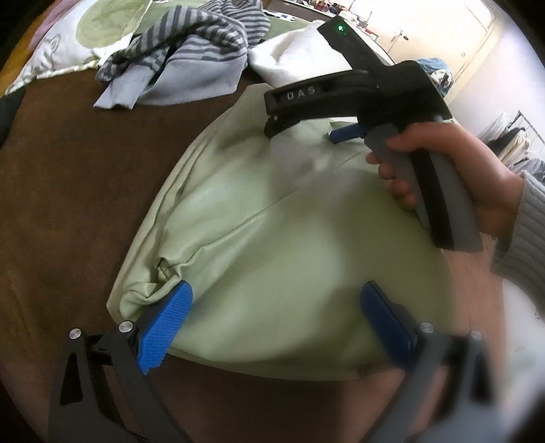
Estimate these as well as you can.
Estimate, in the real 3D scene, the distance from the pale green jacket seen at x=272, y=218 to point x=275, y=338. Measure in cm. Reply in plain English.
The vector from the pale green jacket seen at x=272, y=218 to point x=275, y=338 has a length of 8.7 centimetres.
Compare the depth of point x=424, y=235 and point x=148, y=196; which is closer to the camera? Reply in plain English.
Between point x=424, y=235 and point x=148, y=196, the lens is nearest to point x=424, y=235.
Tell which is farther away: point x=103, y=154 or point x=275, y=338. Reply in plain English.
Given point x=103, y=154 and point x=275, y=338, the farther one from the lens is point x=103, y=154.
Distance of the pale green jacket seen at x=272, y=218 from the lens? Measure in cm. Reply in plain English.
From the lens, the pale green jacket seen at x=272, y=218 is about 16.1 centimetres away.
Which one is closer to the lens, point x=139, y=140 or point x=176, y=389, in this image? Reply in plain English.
Of point x=139, y=140 and point x=176, y=389, the one in front from the camera's view is point x=176, y=389.
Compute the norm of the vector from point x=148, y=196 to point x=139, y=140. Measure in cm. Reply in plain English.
From point x=148, y=196 to point x=139, y=140 it is 8.7 centimetres.
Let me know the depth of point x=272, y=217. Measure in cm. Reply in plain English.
The depth of point x=272, y=217 is 16.1 centimetres.
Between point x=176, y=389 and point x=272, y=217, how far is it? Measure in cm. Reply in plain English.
The distance from point x=272, y=217 to point x=176, y=389 is 14.9 centimetres.
